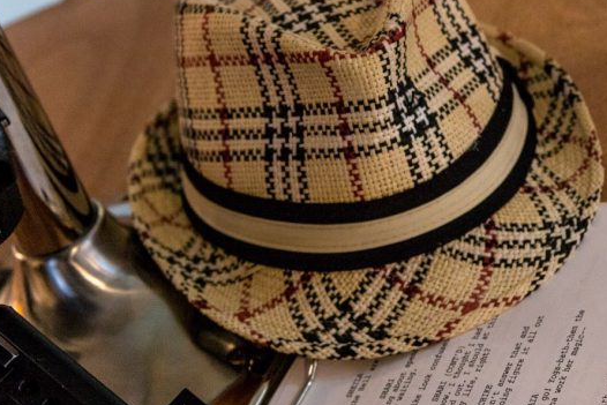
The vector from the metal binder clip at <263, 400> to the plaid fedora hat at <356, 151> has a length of 5.5 inches.
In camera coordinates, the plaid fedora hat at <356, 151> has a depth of 32.4 inches.
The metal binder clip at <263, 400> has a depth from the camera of 33.8 inches.
